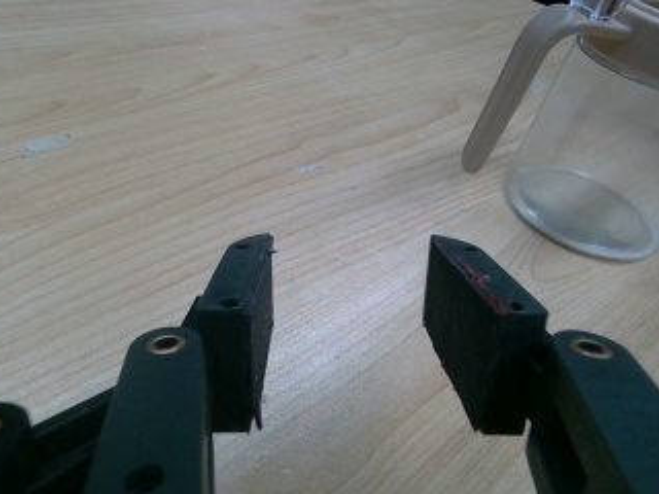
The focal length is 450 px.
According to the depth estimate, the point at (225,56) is 30.6 cm from the camera.
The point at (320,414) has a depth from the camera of 13.3 cm.
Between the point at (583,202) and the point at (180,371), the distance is 19.0 cm.
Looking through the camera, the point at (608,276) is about 20.0 cm away.
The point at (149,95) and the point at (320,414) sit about 20.9 cm from each other.
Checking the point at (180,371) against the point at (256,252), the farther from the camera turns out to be the point at (256,252).
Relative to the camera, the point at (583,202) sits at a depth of 19.6 cm.
